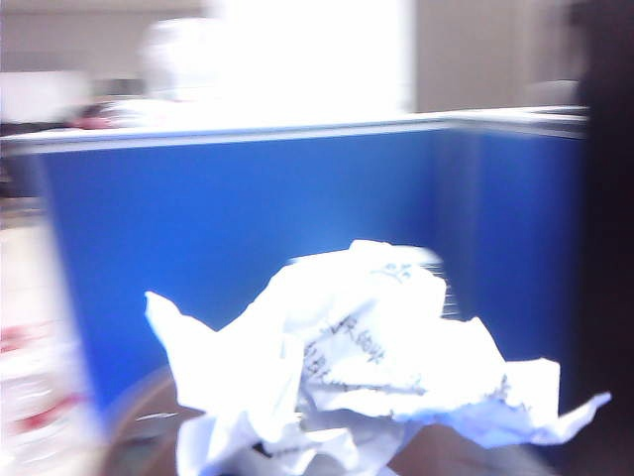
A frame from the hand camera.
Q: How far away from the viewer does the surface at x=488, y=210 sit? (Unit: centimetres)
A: 66.3 cm
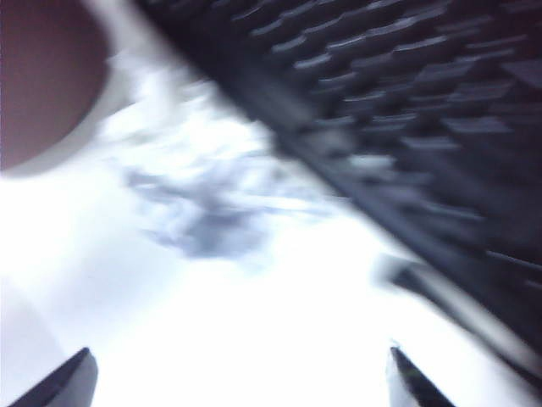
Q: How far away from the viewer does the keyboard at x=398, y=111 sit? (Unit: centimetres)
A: 19.4 cm
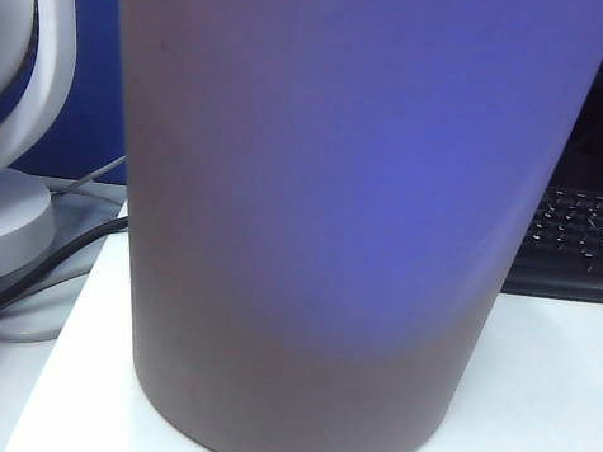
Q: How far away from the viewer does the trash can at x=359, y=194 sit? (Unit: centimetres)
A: 17.7 cm
